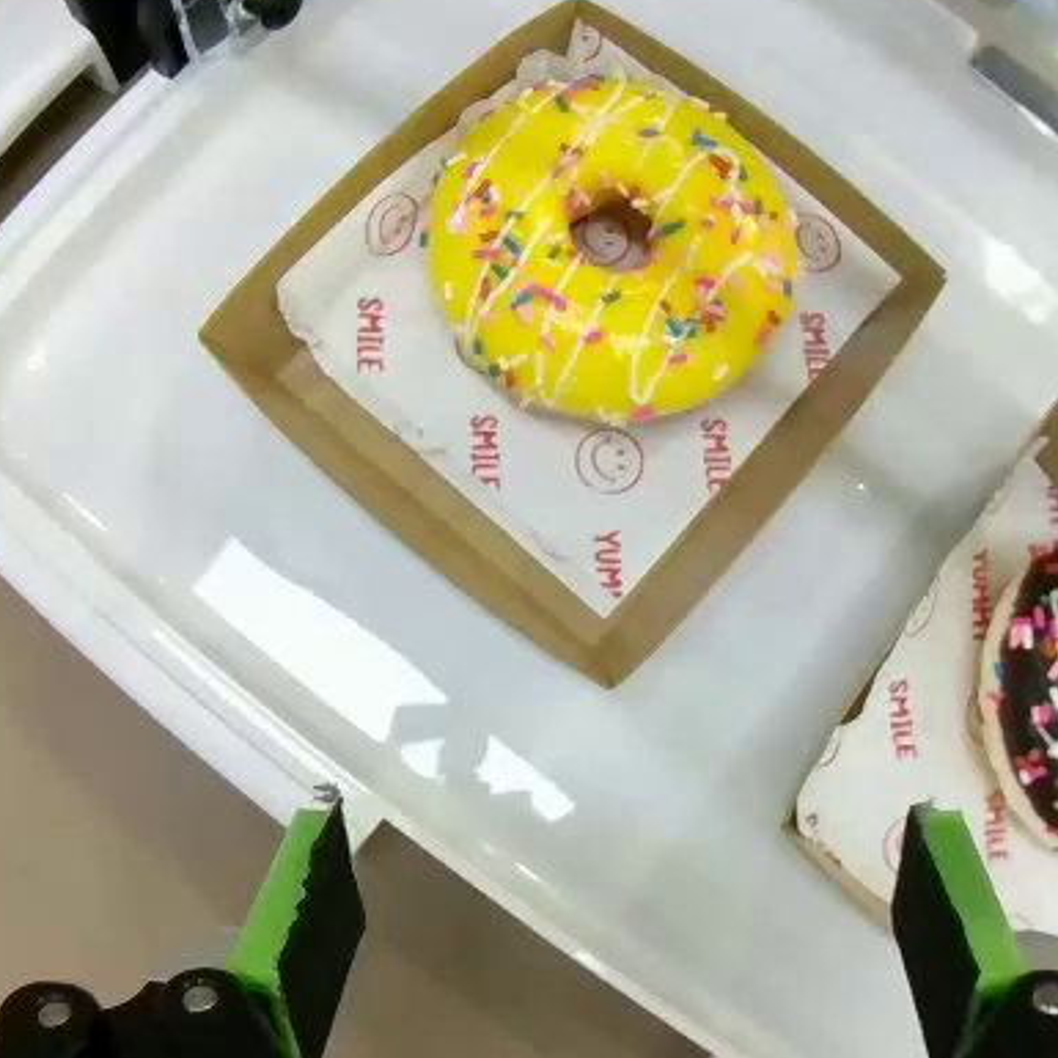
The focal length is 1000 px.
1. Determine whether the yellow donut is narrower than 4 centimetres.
No.
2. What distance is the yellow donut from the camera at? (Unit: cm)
22.5
